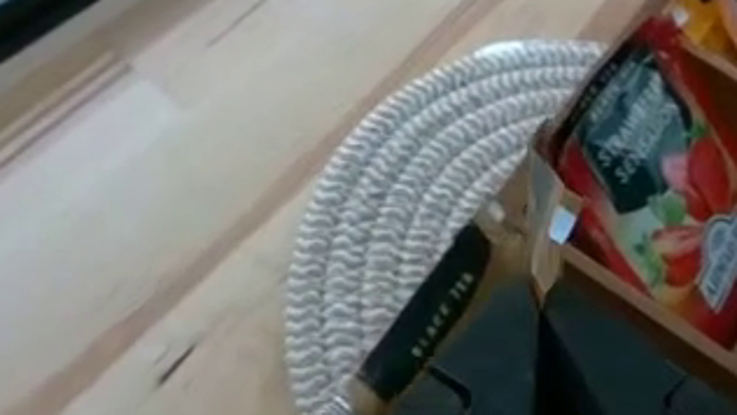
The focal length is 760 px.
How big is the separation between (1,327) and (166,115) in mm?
74

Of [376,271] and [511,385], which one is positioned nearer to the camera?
[511,385]

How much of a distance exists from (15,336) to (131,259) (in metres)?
0.03

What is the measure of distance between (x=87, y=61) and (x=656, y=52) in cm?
17.2

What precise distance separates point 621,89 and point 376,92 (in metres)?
0.09

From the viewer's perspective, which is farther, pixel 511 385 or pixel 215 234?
pixel 215 234

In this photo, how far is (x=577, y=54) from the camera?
256 millimetres

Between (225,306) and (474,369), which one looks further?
(225,306)

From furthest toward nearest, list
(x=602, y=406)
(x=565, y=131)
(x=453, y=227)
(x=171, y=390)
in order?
(x=453, y=227), (x=171, y=390), (x=565, y=131), (x=602, y=406)

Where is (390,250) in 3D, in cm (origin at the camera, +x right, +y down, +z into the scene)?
(0.7, 1.2, 21.6)

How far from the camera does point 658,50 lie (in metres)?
0.19

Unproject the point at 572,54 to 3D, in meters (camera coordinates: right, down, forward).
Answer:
(0.071, -0.053, 0.255)

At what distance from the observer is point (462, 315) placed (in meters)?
0.14

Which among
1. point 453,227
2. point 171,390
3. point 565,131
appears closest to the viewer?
point 565,131

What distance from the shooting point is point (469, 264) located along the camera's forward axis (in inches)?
5.78

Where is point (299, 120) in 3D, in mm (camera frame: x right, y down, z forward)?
(-21, -28, 242)

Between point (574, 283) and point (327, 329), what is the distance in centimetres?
7.2

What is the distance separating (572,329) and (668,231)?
10.7cm

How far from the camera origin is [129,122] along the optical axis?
0.24 m

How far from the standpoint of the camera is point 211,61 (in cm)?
25.0

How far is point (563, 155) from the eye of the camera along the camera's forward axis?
0.552 feet

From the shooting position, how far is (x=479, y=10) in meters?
0.27

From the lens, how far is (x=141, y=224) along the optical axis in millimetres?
221
